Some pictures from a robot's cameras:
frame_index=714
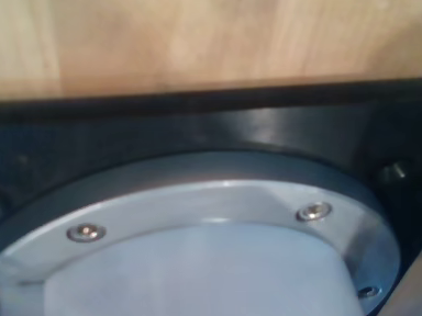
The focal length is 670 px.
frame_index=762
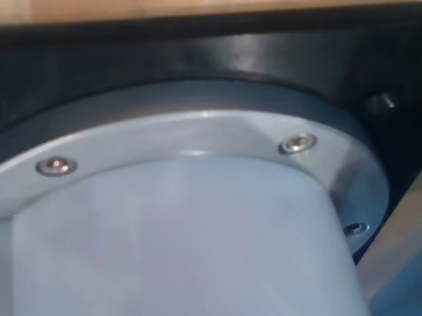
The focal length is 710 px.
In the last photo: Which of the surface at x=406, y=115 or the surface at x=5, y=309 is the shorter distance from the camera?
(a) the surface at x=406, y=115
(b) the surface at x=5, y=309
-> b
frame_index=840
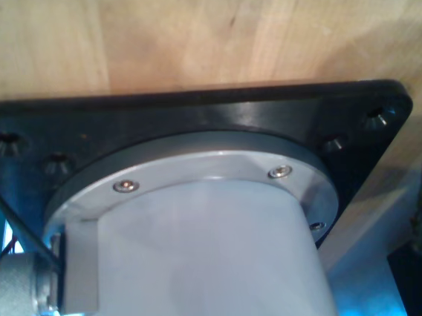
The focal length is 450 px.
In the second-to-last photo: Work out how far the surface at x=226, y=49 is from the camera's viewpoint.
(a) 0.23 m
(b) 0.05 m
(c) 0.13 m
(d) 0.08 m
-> c
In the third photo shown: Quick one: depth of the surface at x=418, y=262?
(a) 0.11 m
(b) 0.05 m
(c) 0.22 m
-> c
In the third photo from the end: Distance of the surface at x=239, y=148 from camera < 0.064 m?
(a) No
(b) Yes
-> a
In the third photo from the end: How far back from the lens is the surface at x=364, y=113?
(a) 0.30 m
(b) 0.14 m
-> b
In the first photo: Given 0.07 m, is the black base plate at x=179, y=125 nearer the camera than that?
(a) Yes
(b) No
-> b
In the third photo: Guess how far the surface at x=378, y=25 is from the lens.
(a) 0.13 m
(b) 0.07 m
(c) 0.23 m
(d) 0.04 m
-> a
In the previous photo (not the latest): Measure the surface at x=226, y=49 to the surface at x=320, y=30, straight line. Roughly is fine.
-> 0.02 m
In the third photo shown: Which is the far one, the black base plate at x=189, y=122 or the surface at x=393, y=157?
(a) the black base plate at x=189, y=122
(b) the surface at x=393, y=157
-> b
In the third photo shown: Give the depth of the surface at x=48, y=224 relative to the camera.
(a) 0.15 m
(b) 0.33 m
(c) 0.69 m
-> a
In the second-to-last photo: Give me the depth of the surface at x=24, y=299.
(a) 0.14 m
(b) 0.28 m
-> a
